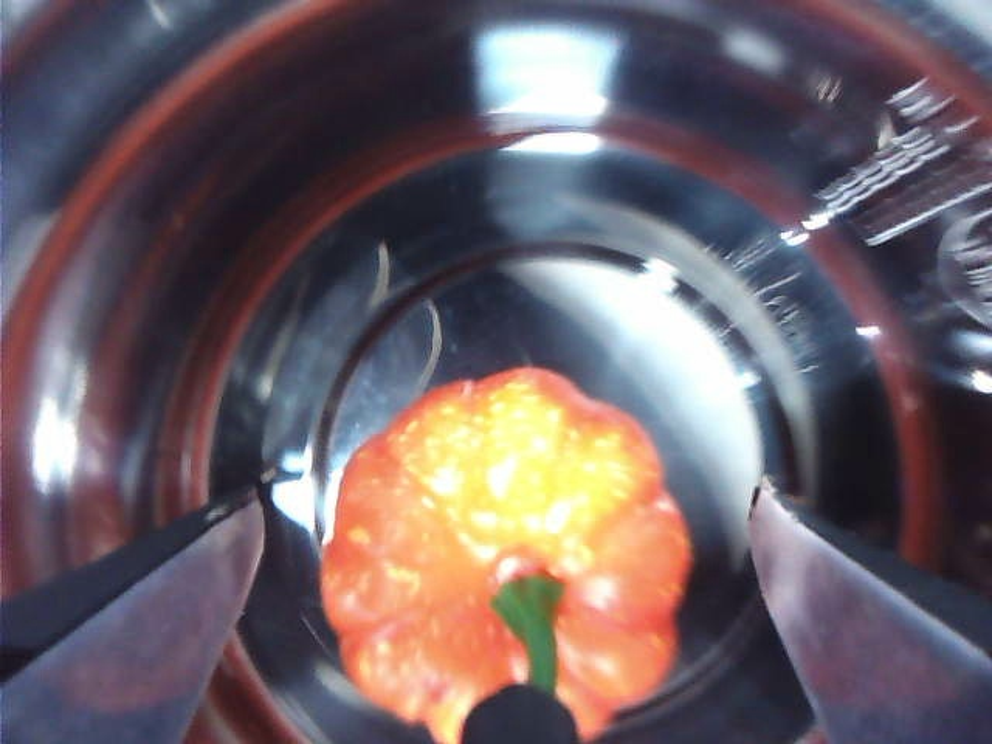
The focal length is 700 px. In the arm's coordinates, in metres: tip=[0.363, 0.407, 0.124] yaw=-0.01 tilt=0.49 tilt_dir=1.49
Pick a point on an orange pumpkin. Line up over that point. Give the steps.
Orange pumpkin: pixel (506, 527)
Where the gripper would land: (507, 504)
Error right in the image: about -0.001 m
Error up in the image: about -0.004 m
Image right, in the arm's axes = (cos(yaw), sin(yaw)) = (cos(-0.01), sin(-0.01)) = (1.000, -0.010)
Image up, in the arm's axes = (-sin(yaw), cos(yaw)) = (0.010, 1.000)
Move = error right * image right + error up * image up = -0.001 * (1.000, -0.010) + (-0.004) * (0.010, 1.000) = (-0.001, -0.004) m
Target = tip + move = (0.363, 0.407) + (-0.001, -0.004) = (0.362, 0.403) m
Length of the move = sqrt((-0.001)^2 + (-0.004)^2) = 0.004 m
Lined up before the move (within 0.02 m)? 0.004 < 0.02, so yes
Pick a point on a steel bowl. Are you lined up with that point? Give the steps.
Steel bowl: pixel (651, 185)
Where the gripper would land: (507, 504)
Error right in the image: about 0.040 m
Error up in the image: about 0.083 m
Image right, in the arm's axes = (cos(yaw), sin(yaw)) = (cos(-0.01), sin(-0.01)) = (1.000, -0.010)
Image up, in the arm's axes = (-sin(yaw), cos(yaw)) = (0.010, 1.000)
Move = error right * image right + error up * image up = 0.040 * (1.000, -0.010) + 0.083 * (0.010, 1.000) = (0.041, 0.083) m
Target = tip + move = (0.363, 0.407) + (0.041, 0.083) = (0.404, 0.490) m
Length of the move = sqrt(0.041^2 + 0.083^2) = 0.093 m
Lined up (within 0.02 m)? 0.093 >= 0.02, so no
